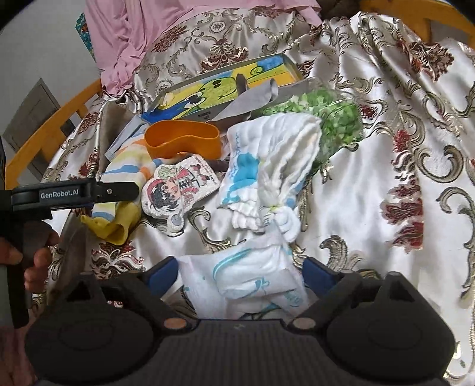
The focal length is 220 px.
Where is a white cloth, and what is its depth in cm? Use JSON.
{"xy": [274, 150], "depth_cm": 16.9}
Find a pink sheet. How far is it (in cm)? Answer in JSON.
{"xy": [116, 50], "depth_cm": 80.4}
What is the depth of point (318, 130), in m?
0.171
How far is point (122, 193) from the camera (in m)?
0.182
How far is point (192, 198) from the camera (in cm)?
24.1
